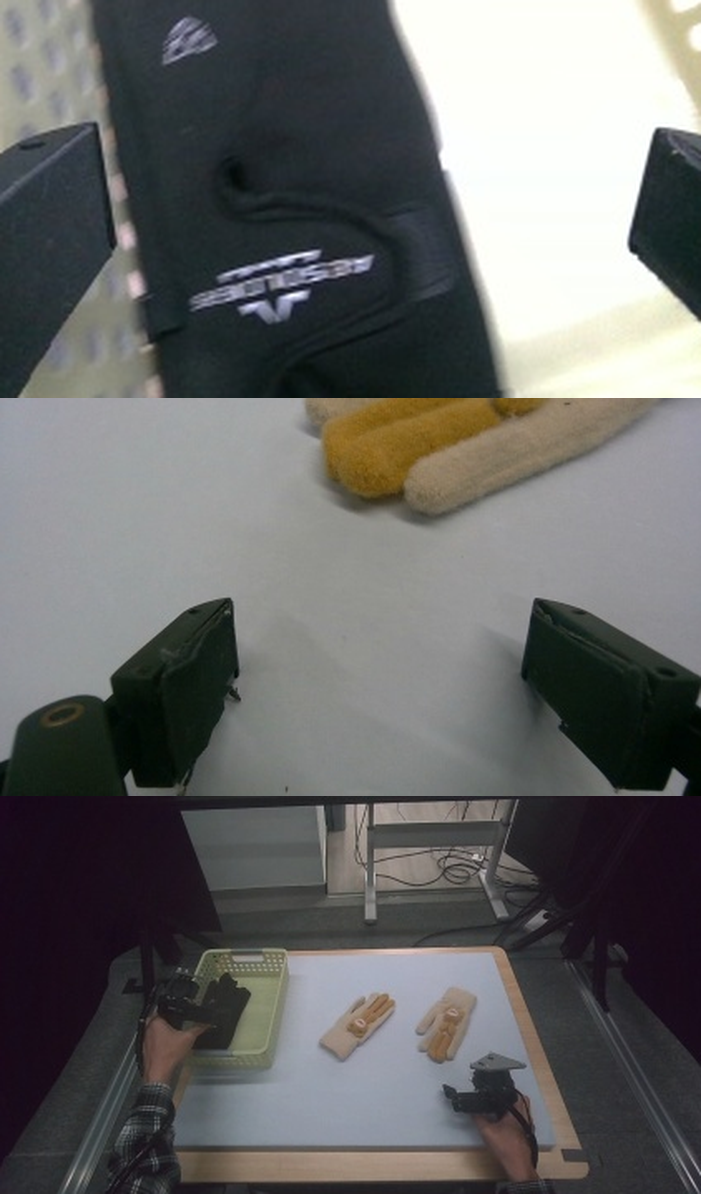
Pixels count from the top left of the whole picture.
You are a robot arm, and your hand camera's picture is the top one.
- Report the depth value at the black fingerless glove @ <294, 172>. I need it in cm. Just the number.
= 15.5
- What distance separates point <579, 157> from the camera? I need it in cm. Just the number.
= 19.1
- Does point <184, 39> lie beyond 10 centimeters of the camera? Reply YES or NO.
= YES
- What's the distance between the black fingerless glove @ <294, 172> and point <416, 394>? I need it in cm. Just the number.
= 7.0
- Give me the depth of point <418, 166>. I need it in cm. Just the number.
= 15.9
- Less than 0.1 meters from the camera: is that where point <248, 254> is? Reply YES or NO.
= NO
